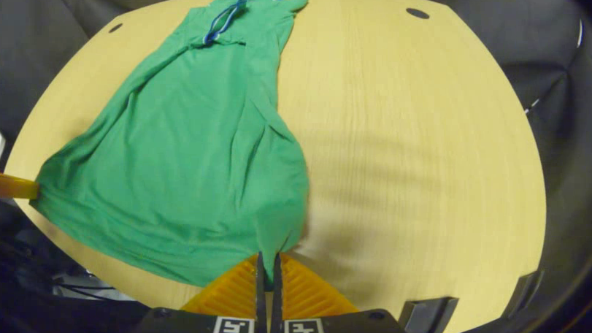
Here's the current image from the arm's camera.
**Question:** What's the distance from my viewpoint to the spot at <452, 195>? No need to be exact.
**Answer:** 0.20 meters

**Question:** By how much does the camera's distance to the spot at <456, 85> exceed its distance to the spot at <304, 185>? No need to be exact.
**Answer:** 0.05 meters

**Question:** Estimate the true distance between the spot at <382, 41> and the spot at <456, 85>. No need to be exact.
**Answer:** 0.14 meters

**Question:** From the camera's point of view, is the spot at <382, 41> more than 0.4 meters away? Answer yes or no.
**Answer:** No

